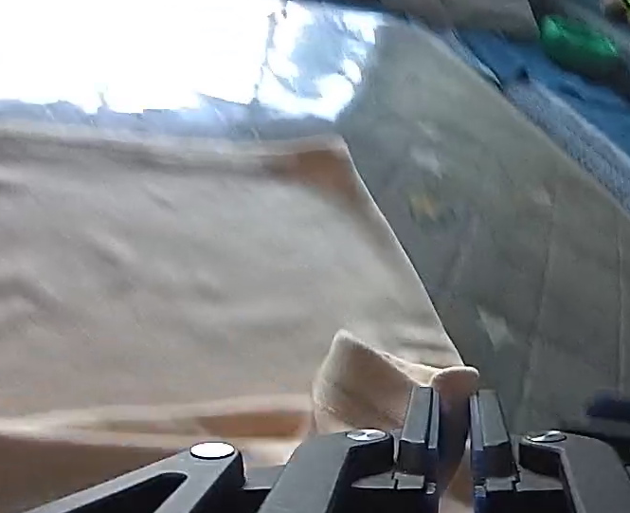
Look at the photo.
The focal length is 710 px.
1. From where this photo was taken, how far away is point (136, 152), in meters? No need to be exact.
About 0.36 m.
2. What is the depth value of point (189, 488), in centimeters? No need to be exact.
About 9 cm.
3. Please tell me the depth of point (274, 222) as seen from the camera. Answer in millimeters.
About 346 mm.
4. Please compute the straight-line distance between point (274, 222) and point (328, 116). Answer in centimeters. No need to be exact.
About 15 cm.
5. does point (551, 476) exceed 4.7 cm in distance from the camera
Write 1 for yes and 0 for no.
1
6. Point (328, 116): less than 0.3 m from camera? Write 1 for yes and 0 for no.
0
